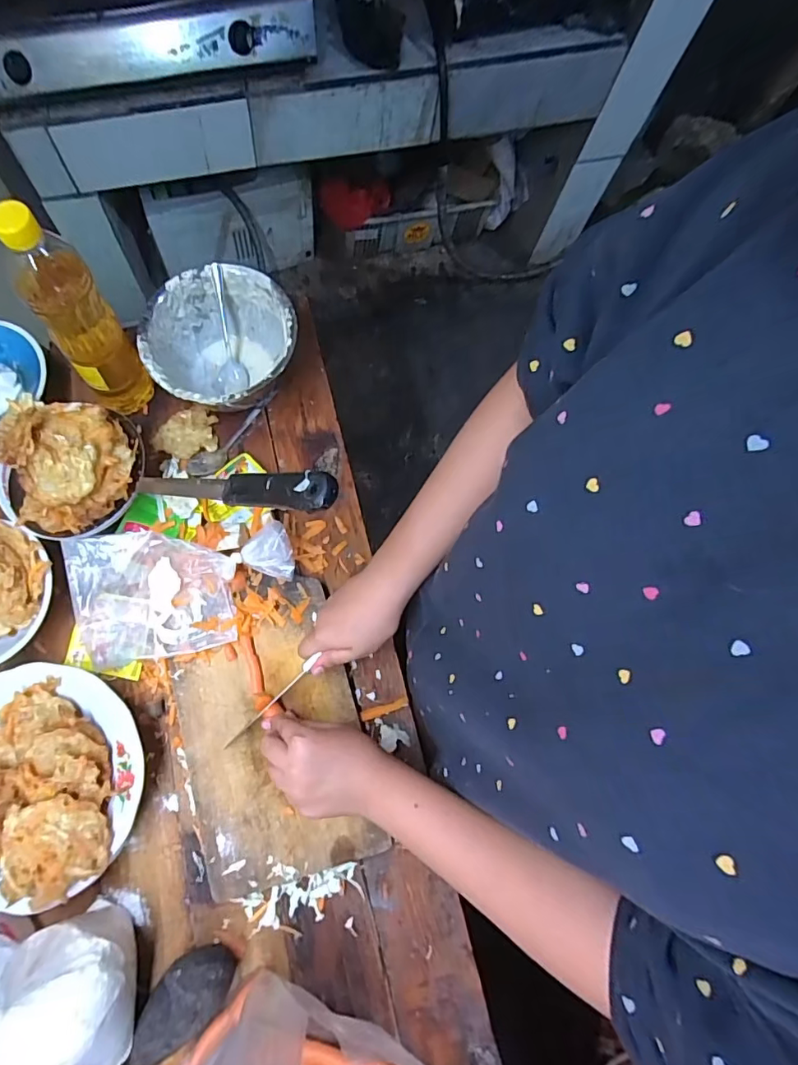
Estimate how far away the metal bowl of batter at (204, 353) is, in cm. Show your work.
Edges: (137, 337), (297, 337)
Real size ≈ 19.2 cm
Apparent size = 297 − 137 = 160 px
Focal length ≈ 510 px
Distance from the camera = focal length × real size / apparent size = 510 × 19.2 / 160 = 61.2 cm
